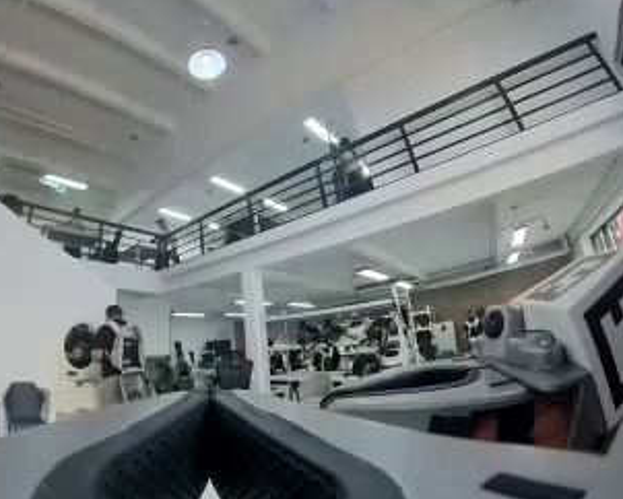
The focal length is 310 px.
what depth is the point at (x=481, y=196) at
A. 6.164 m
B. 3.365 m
B

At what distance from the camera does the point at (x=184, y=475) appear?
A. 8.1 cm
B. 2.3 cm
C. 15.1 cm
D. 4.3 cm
A

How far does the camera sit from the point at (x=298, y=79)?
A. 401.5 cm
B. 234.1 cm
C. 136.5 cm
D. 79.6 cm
A

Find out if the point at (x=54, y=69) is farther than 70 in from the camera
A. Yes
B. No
A

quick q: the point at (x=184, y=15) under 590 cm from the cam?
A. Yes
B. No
A

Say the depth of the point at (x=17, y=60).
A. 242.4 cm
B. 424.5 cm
A

